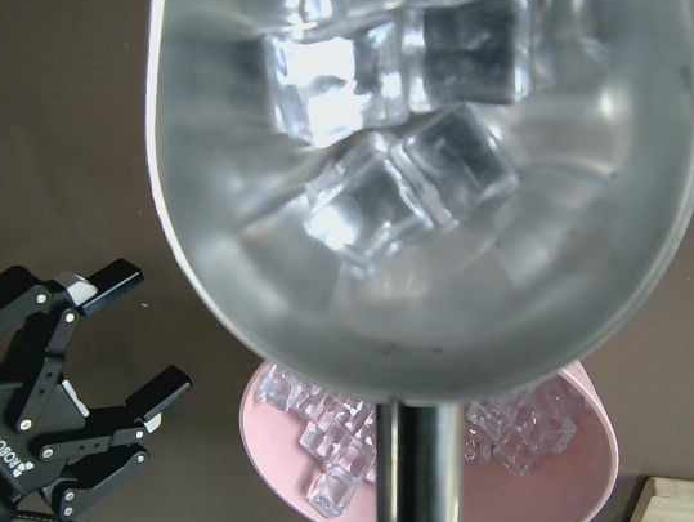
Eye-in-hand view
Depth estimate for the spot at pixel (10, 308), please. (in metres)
0.275 m.
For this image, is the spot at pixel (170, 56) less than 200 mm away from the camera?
Yes.
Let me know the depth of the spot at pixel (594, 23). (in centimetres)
14.0 cm.
